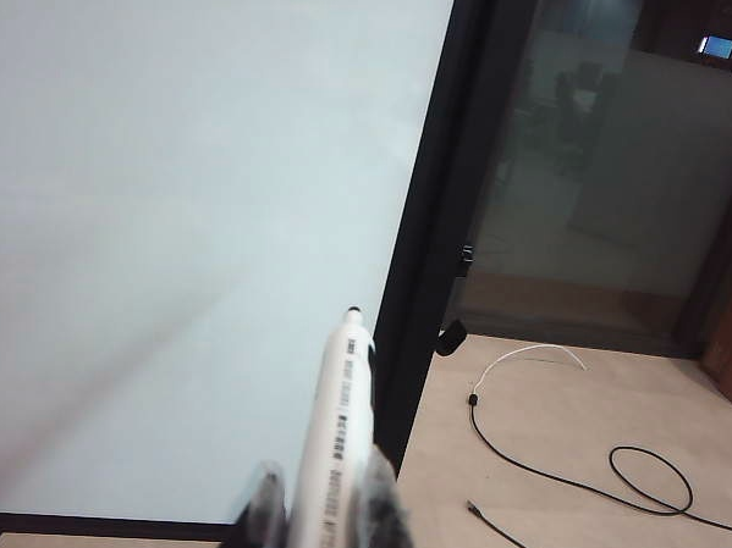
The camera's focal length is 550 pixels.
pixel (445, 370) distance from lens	1.997 m.
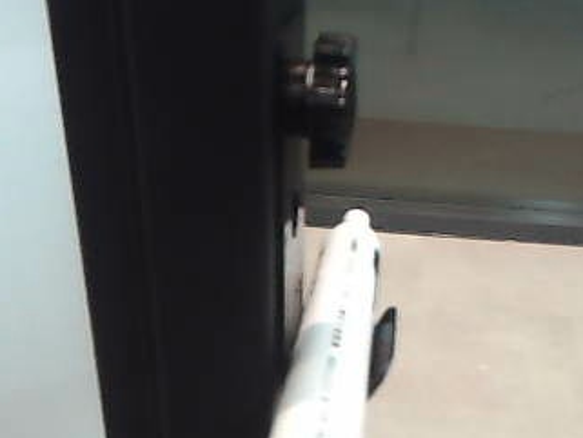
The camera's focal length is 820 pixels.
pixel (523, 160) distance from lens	1.869 m.
